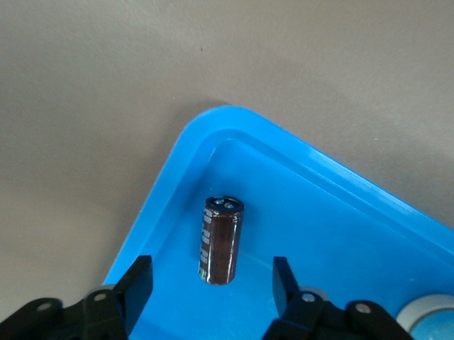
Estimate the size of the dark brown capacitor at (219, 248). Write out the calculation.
True span ≈ 6.7 cm
Endpoints: (215, 285), (225, 196)
Span in the image = √((225 - 215)² + (285 - 196)²) = 90 px
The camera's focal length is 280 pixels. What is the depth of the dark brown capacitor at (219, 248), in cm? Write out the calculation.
Distance = focal length × true span / span in the image = 280 × 6.7 / 90 = 20.8 cm
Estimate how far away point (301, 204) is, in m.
0.213
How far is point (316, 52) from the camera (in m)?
0.186
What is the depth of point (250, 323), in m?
0.247
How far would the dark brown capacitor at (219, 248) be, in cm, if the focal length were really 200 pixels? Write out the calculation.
Distance = focal length × true span / span in the image = 200 × 6.7 / 90 = 14.9 cm
